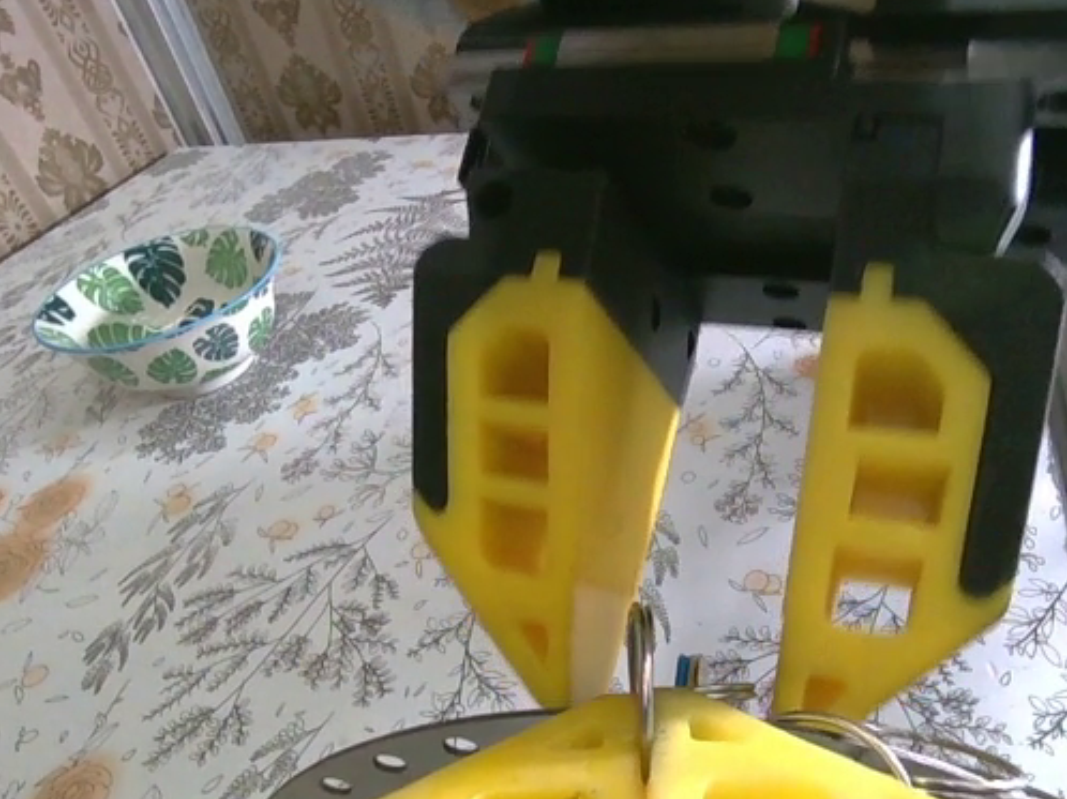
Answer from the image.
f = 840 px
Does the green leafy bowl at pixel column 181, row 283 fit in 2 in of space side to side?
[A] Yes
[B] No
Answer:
B
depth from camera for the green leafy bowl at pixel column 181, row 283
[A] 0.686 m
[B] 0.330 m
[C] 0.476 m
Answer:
C
